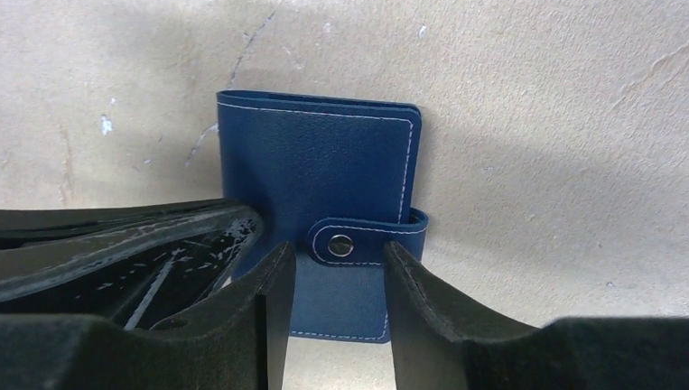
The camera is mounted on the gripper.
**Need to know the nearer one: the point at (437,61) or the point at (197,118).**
The point at (437,61).

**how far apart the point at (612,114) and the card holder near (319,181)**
Approximately 10.4 cm.

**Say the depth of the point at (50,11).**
Approximately 15.7 cm.

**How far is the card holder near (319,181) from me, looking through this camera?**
Approximately 14.7 cm.

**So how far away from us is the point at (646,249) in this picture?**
Approximately 14.9 cm.

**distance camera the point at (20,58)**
Approximately 16.8 cm.

